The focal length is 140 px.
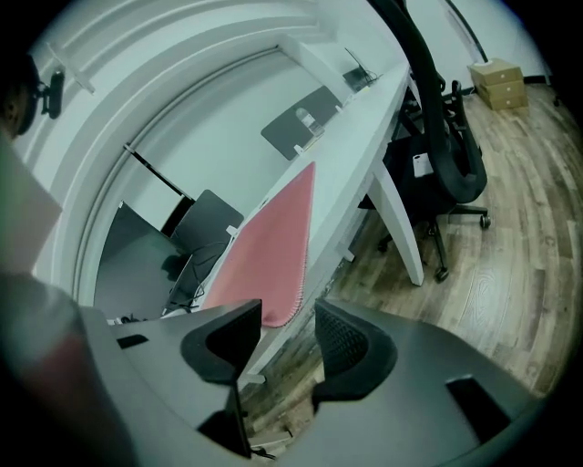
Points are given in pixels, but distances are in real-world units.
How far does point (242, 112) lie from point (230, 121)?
13.2 centimetres

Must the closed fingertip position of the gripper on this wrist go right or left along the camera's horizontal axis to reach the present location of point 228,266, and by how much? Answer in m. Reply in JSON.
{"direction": "left", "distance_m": 0.179}

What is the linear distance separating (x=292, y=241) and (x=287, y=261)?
0.103ft

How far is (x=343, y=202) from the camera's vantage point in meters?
0.170

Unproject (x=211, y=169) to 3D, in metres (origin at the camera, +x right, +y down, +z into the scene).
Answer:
(-0.526, -0.414, 0.808)

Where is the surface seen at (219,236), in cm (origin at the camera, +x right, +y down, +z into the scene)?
(-34.2, 2.8, 62.1)

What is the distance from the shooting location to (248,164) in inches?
35.37

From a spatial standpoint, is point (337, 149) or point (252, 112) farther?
point (252, 112)

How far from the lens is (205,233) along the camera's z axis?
23.31 inches

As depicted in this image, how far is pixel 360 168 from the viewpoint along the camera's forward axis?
18.2cm

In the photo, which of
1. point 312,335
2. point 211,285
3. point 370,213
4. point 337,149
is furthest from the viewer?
point 370,213

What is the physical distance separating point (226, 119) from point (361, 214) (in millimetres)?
1317

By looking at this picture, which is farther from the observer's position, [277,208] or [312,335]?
[312,335]

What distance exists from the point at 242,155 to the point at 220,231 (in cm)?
59.3

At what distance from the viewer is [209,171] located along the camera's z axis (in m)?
0.802

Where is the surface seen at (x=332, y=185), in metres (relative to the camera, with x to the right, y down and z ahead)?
(0.065, -0.070, 0.202)

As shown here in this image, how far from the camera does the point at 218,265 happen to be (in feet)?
1.836

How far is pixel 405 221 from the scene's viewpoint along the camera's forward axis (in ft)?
1.068

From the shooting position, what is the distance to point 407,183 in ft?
1.385

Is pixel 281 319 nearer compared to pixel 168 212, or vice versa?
pixel 281 319

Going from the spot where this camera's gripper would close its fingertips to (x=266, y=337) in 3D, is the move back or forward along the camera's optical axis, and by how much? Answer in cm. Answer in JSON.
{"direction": "forward", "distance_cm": 3.3}

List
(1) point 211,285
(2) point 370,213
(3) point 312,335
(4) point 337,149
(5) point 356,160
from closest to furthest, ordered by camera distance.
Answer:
(5) point 356,160, (4) point 337,149, (1) point 211,285, (3) point 312,335, (2) point 370,213

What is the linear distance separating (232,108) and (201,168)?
541 mm

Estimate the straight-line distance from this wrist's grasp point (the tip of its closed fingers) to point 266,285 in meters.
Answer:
0.043

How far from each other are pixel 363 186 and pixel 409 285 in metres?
0.726

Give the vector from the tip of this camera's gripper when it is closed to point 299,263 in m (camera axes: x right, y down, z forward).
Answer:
(0.017, -0.019, 0.038)

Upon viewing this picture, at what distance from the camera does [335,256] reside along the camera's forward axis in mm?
1036
